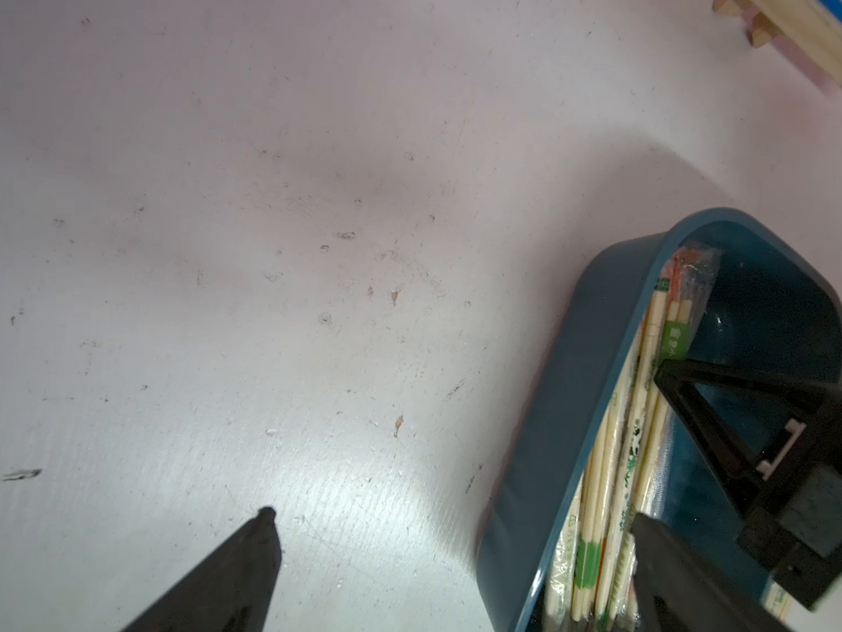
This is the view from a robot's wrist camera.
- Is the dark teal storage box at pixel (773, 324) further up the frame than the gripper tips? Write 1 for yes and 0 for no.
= 1
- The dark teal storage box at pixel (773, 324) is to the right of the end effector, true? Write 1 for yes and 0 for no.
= 1
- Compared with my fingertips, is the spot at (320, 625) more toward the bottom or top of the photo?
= bottom
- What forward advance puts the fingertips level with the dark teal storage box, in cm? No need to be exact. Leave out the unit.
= 15
